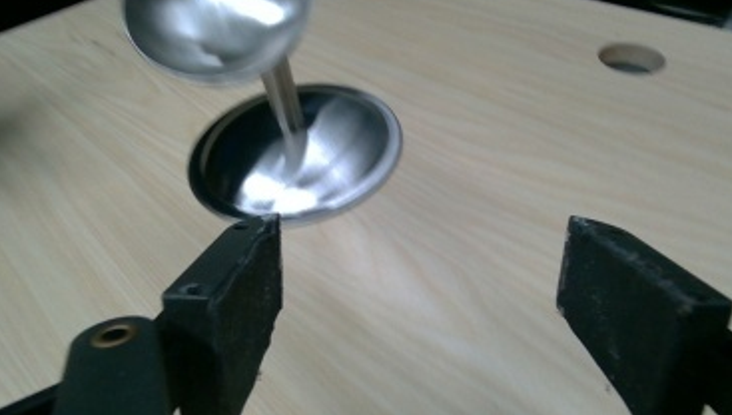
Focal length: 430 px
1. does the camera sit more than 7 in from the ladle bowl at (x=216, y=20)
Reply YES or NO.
YES
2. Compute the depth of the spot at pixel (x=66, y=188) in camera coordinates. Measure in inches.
around 12.0 in
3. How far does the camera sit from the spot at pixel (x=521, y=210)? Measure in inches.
around 9.8 in
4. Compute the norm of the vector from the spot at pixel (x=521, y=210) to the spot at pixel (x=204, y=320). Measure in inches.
around 8.5 in
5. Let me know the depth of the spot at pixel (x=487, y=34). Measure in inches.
around 14.8 in
